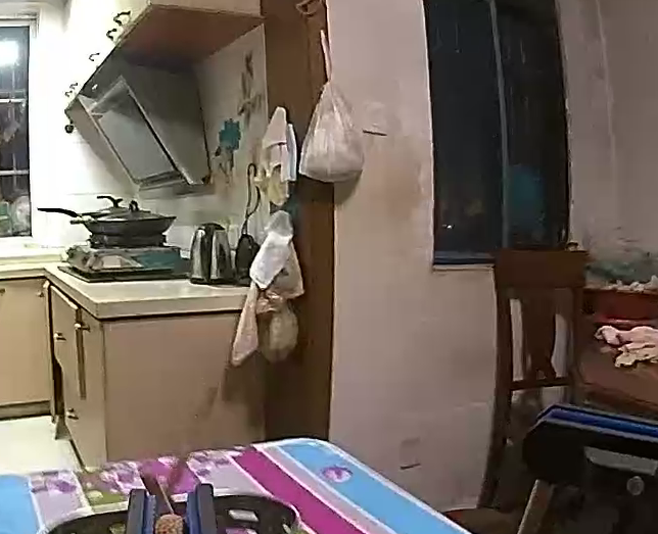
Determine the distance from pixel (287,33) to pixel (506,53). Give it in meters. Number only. 0.89
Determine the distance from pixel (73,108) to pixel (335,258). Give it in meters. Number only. 2.12
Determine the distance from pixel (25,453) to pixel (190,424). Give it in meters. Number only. 1.13
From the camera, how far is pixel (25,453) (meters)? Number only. 2.42
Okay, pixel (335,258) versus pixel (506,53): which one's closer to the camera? pixel (335,258)
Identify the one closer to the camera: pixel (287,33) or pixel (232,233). pixel (287,33)
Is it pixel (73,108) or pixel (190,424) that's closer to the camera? pixel (190,424)
